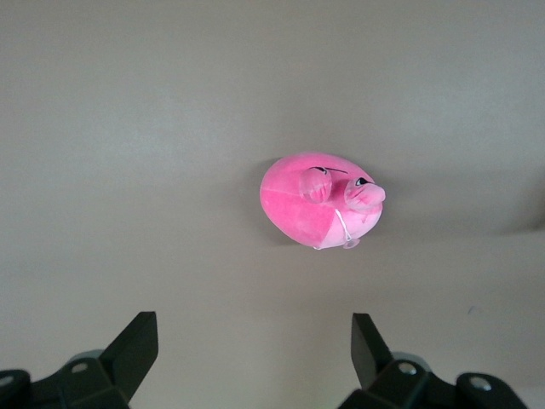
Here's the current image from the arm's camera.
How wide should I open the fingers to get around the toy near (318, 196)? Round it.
roughly 17 cm
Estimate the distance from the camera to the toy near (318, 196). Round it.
roughly 41 cm
